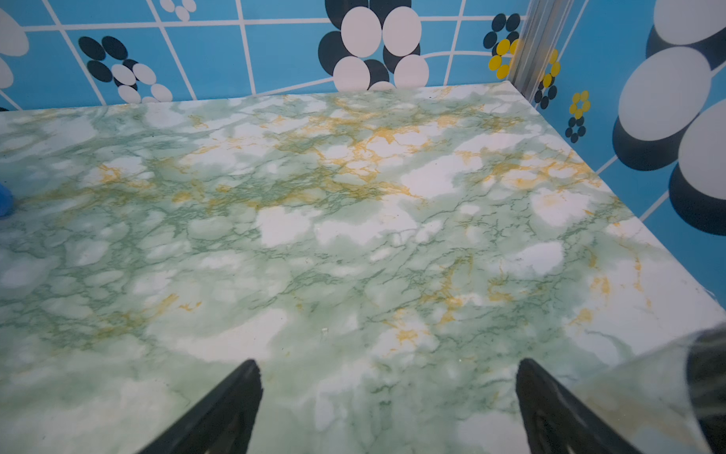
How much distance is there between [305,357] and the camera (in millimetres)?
161

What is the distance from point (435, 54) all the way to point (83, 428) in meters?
0.503

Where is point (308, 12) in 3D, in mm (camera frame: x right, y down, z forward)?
(-71, -266, 352)

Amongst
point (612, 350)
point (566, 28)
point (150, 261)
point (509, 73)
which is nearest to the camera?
point (612, 350)

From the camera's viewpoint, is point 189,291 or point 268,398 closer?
point 268,398

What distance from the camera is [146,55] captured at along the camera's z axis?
1.189 ft

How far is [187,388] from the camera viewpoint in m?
0.152

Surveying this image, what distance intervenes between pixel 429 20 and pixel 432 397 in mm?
433

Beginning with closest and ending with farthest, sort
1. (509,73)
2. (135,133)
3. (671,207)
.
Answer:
(671,207), (135,133), (509,73)

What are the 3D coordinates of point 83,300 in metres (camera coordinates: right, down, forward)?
(-0.188, 0.046, 0.187)

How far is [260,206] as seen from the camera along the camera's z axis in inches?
9.42

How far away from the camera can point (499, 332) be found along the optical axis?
16.8 centimetres

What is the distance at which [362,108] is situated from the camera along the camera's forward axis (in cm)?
34.9

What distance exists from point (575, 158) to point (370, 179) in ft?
0.750

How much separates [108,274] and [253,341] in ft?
0.411

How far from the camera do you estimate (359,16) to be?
0.362 m

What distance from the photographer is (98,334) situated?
0.564 ft

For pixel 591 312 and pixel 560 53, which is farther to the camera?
pixel 560 53

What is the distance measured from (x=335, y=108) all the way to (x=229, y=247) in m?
0.224

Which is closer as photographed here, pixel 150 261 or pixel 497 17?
pixel 150 261

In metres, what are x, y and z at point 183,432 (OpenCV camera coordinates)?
(-0.047, 0.051, 0.072)

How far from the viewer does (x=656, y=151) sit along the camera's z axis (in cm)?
26.4

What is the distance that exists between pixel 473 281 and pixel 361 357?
0.308 ft
